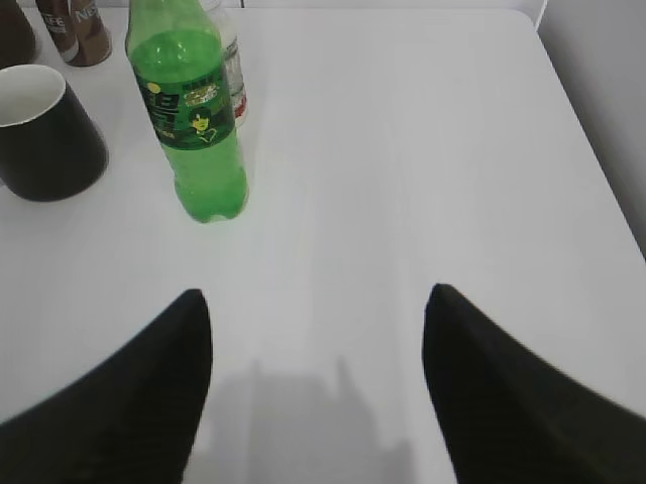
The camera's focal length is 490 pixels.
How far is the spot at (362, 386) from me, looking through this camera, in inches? From the lens, the spot at (362, 386) is about 11.8 inches away.
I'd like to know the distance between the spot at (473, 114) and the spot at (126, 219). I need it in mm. Taking depth into account, the spot at (473, 114) and the spot at (126, 219) are 317 millimetres apart.
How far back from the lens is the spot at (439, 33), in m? Seen from the camera, the spot at (439, 33) lies at a depth of 0.551 metres.
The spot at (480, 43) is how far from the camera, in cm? Relative to the camera, the spot at (480, 43) sits at a depth of 53.8 centimetres.
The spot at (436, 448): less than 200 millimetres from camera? No.
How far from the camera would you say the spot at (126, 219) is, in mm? The camera sees the spot at (126, 219) at a depth of 381 millimetres.
